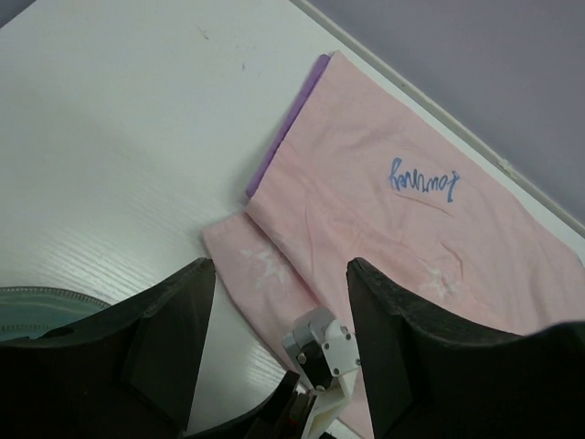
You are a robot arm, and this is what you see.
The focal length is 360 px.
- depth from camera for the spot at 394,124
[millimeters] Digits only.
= 480
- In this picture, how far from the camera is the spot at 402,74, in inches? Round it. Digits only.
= 21
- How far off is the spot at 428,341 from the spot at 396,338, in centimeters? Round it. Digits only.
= 2
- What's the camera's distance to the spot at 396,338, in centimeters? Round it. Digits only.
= 8
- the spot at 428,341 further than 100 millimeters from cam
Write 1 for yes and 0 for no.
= 0
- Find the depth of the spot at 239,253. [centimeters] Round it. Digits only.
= 34
